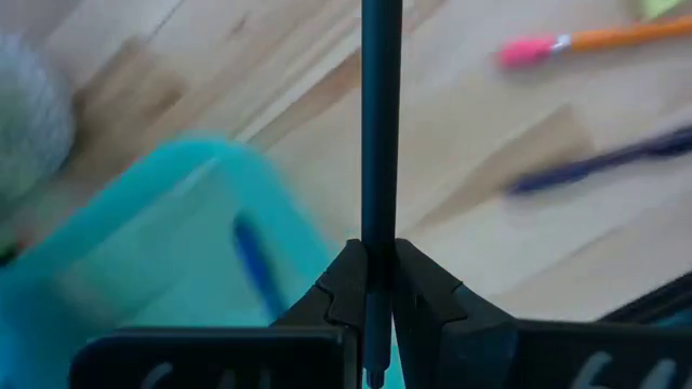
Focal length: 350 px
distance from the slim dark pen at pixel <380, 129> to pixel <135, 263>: 0.232m
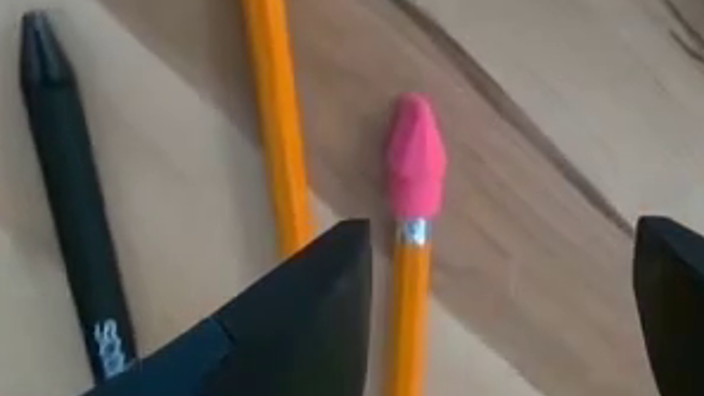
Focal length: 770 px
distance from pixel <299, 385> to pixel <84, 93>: 0.103m
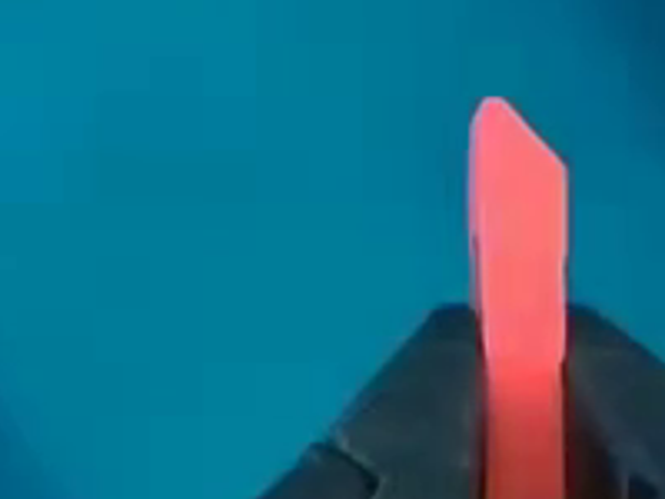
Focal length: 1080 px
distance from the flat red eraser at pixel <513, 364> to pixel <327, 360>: 0.106m
